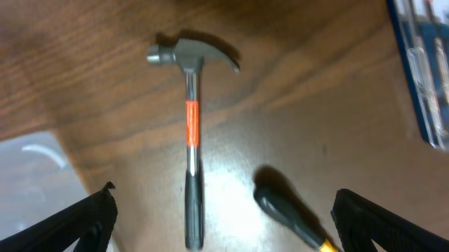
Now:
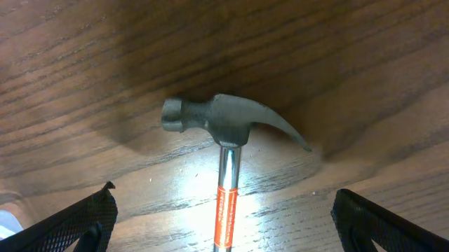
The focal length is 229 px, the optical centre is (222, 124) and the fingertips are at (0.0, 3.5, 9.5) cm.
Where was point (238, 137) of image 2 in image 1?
[195, 65]
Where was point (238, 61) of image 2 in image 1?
[193, 20]
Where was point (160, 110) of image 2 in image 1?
[146, 53]
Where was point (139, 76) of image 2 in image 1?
[132, 34]
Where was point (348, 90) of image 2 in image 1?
[264, 34]
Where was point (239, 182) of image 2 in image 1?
[202, 102]
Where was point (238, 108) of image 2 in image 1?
[193, 46]
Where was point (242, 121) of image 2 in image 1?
[196, 54]
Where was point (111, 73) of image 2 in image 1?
[114, 33]
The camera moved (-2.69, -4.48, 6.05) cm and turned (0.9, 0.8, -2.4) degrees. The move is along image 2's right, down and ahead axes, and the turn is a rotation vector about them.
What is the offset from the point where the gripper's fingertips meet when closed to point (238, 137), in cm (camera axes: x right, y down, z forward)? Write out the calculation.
In image 1: (195, 65)
Lens distortion: small
With the camera's turn undone = (195, 65) rotated by (-0.9, -0.8, 2.4) degrees = (194, 68)
Shift in y = 68 - 137 = -69 px
Pixels from centre = 68 - 124 = -56 px
Depth = (focal length * move down - pixels from centre * move ahead) / shift = (229 * (-4.48) - (-56) * 6.05) / (-69) = (-1025.92 - (-338.8)) / (-69) = -687.12 / (-69) = 10.0 cm
Right of the camera = (x - centre x) * depth / focal length = (238 - 222) * 10.0 / 229 = 0.7 cm
Down from the camera = (y - centre y) * depth / focal length = (137 - 124) * 10.0 / 229 = 0.6 cm
From the fingertips = (right, down, depth) - fingertips = (0.7, 0.6, 10.0) - (0.0, 3.5, 9.5) = (0.7, -2.9, 0.5) cm
Between the fingers? no
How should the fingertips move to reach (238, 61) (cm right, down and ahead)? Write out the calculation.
In image 1: (193, 20)
Lens distortion: small
With the camera's turn undone = (193, 20) rotated by (-0.9, -0.8, 2.4) degrees = (194, 23)
Shift in x = 194 - 238 = -44 px
Pixels from centre = 194 - 222 = -28 px
Depth = (focal length * move right - pixels from centre * move ahead) / shift = (229 * (-2.69) - (-28) * 6.05) / (-44) = (-616.01 - (-169.4)) / (-44) = -446.61 / (-44) = 10.2 cm
Right of the camera = (x - centre x) * depth / focal length = (238 - 222) * 10.2 / 229 = 0.7 cm
Down from the camera = (y - centre y) * depth / focal length = (61 - 124) * 10.2 / 229 = -2.8 cm
From the fingertips = (right, down, depth) - fingertips = (0.7, -2.8, 10.2) - (0.0, 3.5, 9.5) = (0.7, -6.3, 0.7) cm
Between the fingers? no
